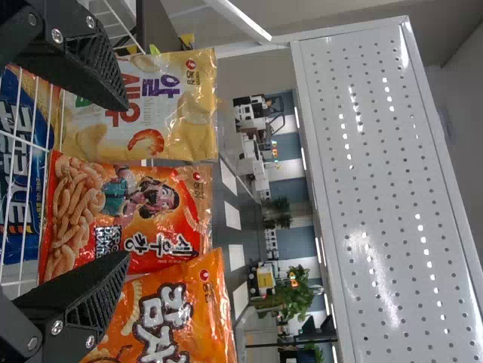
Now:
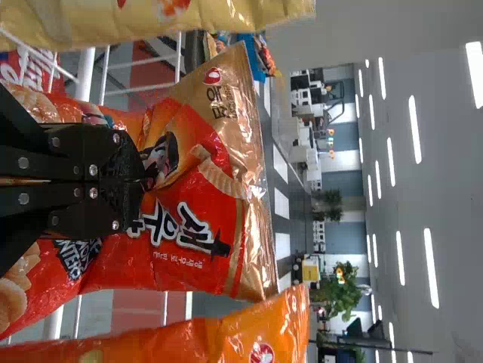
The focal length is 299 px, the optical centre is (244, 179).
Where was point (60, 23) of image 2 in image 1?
[93, 154]
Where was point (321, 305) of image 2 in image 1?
[278, 309]
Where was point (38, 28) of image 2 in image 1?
[80, 156]
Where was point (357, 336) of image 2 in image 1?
[311, 333]
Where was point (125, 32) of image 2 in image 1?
[128, 159]
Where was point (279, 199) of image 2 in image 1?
[230, 211]
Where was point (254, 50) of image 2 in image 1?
hidden
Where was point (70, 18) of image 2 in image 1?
[99, 153]
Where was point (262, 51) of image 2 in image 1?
hidden
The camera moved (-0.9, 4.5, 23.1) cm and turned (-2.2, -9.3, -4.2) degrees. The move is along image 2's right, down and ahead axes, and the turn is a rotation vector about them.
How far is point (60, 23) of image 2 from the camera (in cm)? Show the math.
In image 1: (93, 154)
Lens distortion: small
With the camera's turn undone = (93, 154) rotated by (2.2, 9.3, 4.2) degrees = (152, 136)
Shift in y = 136 - 23 = 113 px
Pixels from centre = 136 - 179 = -43 px
Depth = (focal length × move down - pixels from centre × move ahead) / shift = (299 × 4.5 - (-43) × 23.1) / 113 = (1345.5 - (-993.3)) / 113 = 2338.8 / 113 = 20.7 cm
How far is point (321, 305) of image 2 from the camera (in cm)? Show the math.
In image 1: (278, 309)
Lens distortion: small
With the camera's turn undone = (278, 309) rotated by (2.2, 9.3, 4.2) degrees = (318, 303)
Shift in x = 318 - 321 = -3 px, too small to triangulate
Estimated depth ≈ 601.5 cm
